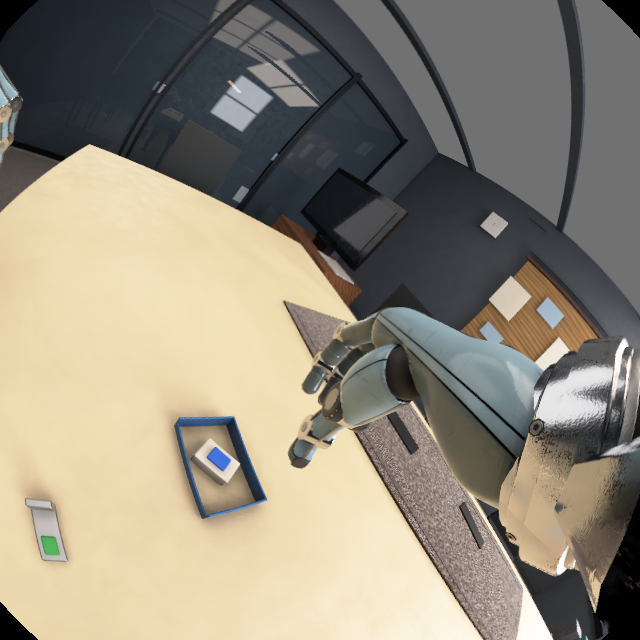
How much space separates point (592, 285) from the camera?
5.802 feet

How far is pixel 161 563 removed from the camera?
0.426ft

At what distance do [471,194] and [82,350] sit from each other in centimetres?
414.0

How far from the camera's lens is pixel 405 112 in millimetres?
2627

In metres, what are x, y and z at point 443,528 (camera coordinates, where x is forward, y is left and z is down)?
(0.409, -0.287, 0.485)

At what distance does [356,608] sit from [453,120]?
3.842 m

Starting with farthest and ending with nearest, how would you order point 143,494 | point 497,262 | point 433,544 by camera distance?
1. point 497,262
2. point 433,544
3. point 143,494

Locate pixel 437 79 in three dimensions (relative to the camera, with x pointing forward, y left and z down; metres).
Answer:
(1.666, -1.251, -2.560)

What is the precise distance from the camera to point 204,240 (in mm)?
657

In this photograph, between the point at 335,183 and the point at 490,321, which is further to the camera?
the point at 490,321

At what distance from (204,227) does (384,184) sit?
11.821ft

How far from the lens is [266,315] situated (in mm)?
611

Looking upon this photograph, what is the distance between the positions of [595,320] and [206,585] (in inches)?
142.73

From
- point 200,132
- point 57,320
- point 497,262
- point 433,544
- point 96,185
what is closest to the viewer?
point 57,320

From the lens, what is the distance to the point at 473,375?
61mm

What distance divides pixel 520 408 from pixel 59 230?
0.607 m

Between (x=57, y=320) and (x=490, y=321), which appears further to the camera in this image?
(x=490, y=321)

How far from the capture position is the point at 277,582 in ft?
0.592

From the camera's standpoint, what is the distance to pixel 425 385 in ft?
0.259

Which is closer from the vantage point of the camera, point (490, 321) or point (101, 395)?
point (101, 395)

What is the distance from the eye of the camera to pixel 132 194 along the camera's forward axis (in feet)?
1.762

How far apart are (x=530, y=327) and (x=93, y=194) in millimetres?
3485

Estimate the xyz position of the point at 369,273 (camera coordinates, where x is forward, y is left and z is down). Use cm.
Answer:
(387.8, -76.5, -71.9)
